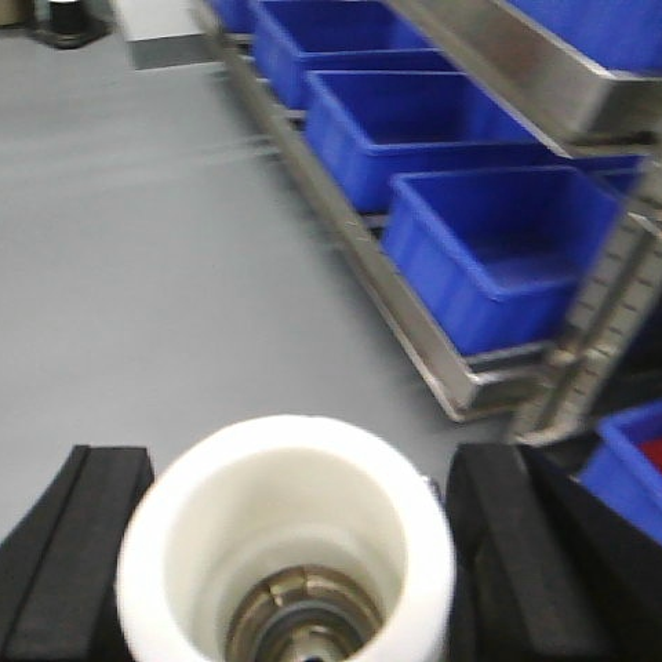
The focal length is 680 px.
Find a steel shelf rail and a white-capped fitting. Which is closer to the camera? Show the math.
Steel shelf rail: at (483, 385), depth ~ 118.7 cm
White-capped fitting: at (277, 493), depth ~ 11.7 cm
Depths: 11.7 < 118.7
Answer: white-capped fitting
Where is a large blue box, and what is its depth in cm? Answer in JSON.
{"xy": [495, 247], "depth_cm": 143.0}
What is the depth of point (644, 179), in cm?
81.0
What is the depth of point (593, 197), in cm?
135.3
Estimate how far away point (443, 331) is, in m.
1.275
